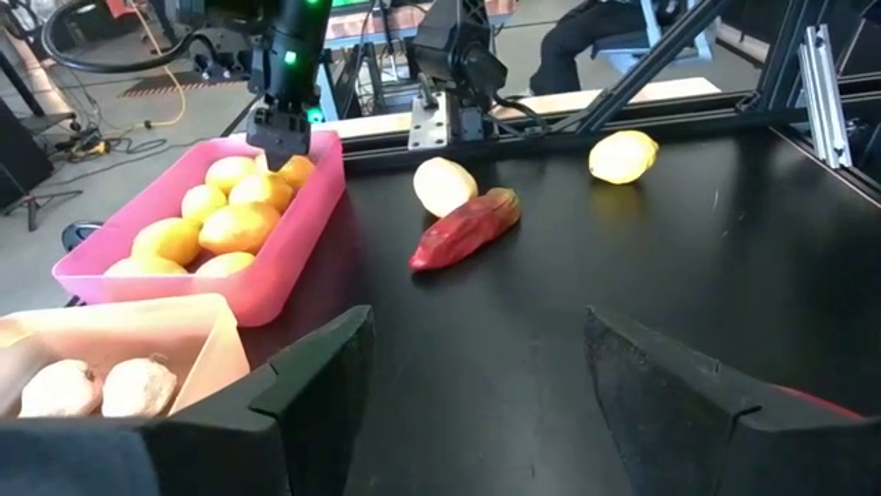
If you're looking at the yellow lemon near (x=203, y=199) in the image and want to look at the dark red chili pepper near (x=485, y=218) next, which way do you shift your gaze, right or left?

Right.

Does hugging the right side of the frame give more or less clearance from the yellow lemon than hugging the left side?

More.

